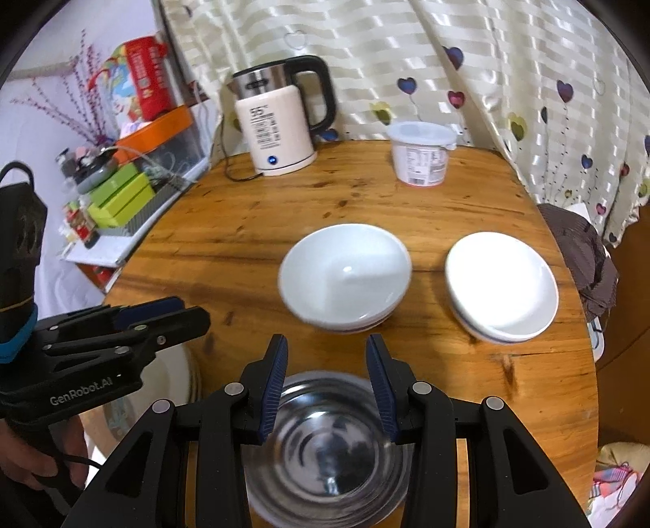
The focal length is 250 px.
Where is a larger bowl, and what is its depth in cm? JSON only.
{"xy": [345, 278], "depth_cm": 23.6}
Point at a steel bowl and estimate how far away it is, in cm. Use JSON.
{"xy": [325, 451], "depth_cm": 16.7}
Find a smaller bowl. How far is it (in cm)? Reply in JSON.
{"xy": [501, 286], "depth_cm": 19.8}
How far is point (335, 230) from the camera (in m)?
0.240
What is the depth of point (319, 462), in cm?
16.0
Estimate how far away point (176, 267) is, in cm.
35.4
